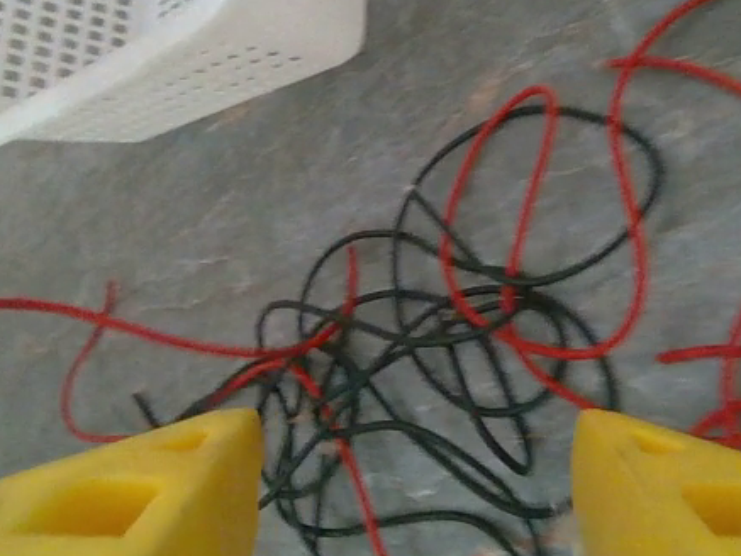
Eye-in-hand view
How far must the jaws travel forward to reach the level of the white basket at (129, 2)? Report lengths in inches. Approximately 15.2 inches
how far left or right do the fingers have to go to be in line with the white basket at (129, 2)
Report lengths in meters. Left 0.194 meters
